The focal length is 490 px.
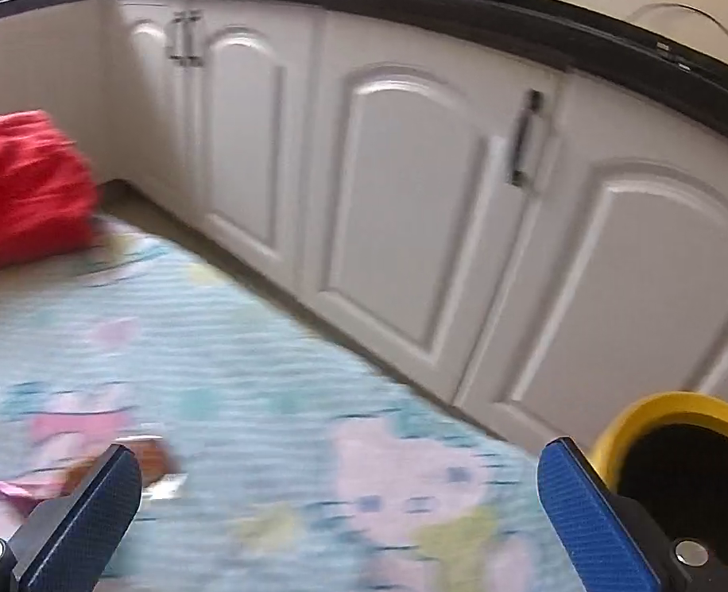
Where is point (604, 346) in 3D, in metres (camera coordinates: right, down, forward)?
(0.331, 0.066, 0.613)

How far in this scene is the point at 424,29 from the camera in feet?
1.935

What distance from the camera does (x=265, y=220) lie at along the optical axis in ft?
3.264

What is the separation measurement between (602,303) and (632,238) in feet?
0.329

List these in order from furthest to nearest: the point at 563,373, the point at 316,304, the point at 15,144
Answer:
the point at 316,304 > the point at 563,373 > the point at 15,144

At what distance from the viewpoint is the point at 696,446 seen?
1.166 ft

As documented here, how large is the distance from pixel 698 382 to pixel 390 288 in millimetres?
522

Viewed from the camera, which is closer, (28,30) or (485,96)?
(485,96)

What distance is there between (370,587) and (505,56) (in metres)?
0.579

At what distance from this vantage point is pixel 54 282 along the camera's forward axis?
0.277 m

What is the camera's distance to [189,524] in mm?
178

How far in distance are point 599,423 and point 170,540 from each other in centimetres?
66.2

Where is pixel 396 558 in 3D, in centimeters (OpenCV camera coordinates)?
(1.5, 10.8, 18.2)

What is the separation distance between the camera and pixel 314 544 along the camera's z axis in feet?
0.598

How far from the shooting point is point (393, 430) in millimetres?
232

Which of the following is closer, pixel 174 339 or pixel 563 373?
pixel 174 339

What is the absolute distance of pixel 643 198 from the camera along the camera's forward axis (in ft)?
1.648

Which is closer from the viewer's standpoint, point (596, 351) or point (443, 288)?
point (596, 351)

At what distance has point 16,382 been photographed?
21.2 centimetres

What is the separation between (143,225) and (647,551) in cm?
144.4

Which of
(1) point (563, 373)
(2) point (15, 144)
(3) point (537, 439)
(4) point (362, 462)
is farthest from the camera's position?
(3) point (537, 439)

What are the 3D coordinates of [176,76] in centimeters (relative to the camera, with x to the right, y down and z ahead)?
(-42.1, -51.1, 98.9)

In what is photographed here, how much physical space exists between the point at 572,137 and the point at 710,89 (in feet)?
0.619
